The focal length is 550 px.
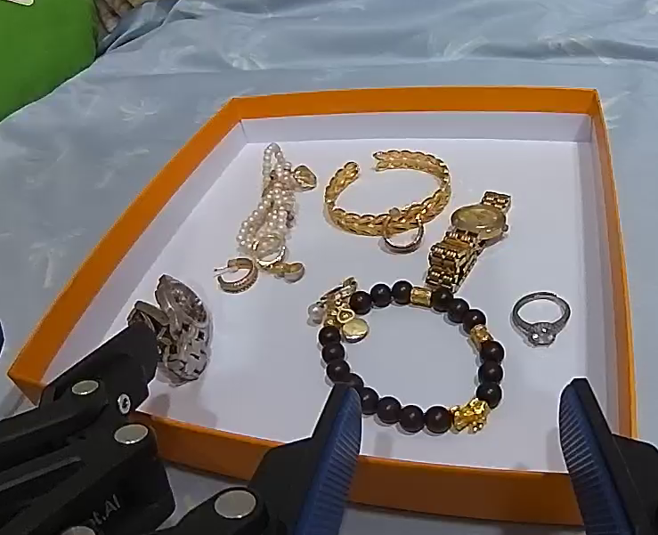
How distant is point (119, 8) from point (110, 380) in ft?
2.098

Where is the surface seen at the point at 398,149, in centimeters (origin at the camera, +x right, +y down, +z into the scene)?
(3.6, -6.3, 28.7)

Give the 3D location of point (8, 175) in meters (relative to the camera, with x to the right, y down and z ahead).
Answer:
(-0.279, -0.074, 0.410)

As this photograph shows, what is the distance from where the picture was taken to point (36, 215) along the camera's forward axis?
33.8 cm

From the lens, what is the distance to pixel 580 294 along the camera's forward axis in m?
0.186

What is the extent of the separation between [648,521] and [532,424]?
91mm

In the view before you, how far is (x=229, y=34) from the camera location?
47.0cm

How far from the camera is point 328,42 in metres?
0.420

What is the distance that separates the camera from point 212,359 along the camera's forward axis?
0.679ft

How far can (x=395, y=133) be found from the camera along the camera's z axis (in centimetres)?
29.4

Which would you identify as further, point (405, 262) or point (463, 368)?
point (405, 262)

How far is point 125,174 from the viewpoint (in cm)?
34.9

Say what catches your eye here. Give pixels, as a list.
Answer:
- silver link bracelet (182, 330)

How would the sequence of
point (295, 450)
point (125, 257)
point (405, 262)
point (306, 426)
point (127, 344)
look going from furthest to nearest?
1. point (125, 257)
2. point (405, 262)
3. point (306, 426)
4. point (127, 344)
5. point (295, 450)

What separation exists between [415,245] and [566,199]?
0.072m

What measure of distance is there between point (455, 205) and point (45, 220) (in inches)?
10.32

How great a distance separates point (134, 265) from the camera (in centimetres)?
24.8
